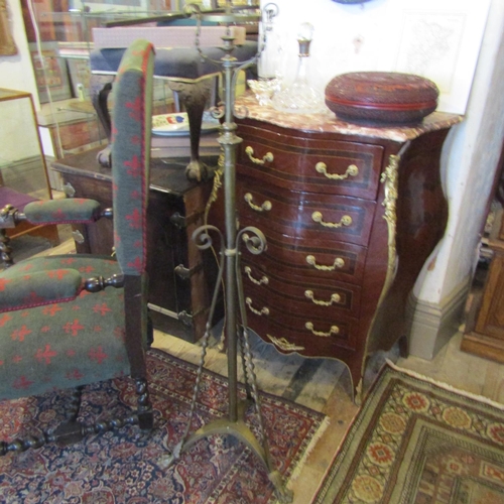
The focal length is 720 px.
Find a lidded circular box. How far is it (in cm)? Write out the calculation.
Pixel: (381, 97)
Endpoints: (326, 96), (436, 99)
Size in the image = sqrt((436 - 326)^2 + (99 - 96)^2) = 110 px
Actual size: about 32.3 cm
Depth = focal length * actual size / size in the image = 720 * 32.3 / 110 = 211.4 cm
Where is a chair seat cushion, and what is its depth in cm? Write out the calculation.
Pixel: (172, 60)
Endpoints: (90, 63), (255, 52)
Size in the image = sqrt((255 - 90)^2 + (63 - 52)^2) = 165 px
Actual size: about 53.6 cm
Depth = focal length * actual size / size in the image = 720 * 53.6 / 165 = 233.9 cm
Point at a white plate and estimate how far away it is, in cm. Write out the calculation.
Pixel: (180, 124)
Endpoints: (152, 125), (219, 123)
Size in the image = sqrt((219 - 152)^2 + (125 - 123)^2) = 67 px
Actual size: about 27.0 cm
Depth = focal length * actual size / size in the image = 720 * 27.0 / 67 = 290.1 cm
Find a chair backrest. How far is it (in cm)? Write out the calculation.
Pixel: (132, 154)
Endpoints: (128, 273), (134, 41)
Size in the image = sqrt((134 - 128)^2 + (273 - 41)^2) = 232 px
Actual size: about 60.9 cm
Depth = focal length * actual size / size in the image = 720 * 60.9 / 232 = 189.0 cm
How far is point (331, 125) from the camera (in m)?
2.143
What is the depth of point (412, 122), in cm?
211.7
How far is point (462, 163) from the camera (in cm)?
244.2
